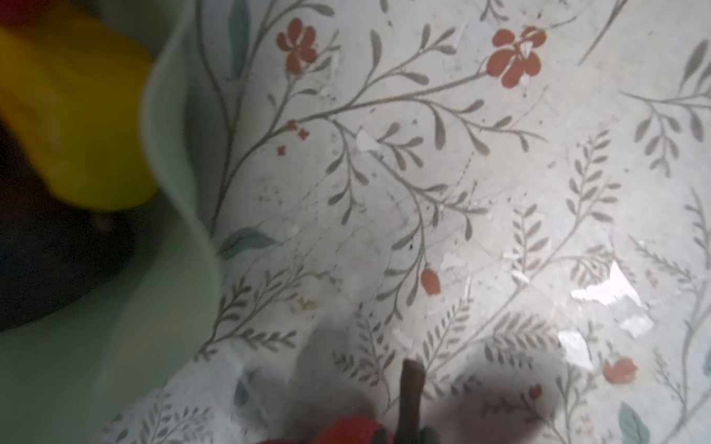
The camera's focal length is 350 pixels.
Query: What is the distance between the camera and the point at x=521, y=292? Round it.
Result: 5 inches
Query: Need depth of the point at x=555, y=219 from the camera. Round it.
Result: 5 inches
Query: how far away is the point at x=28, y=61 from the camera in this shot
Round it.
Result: 4 inches
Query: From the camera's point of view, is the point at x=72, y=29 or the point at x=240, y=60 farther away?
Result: The point at x=240, y=60
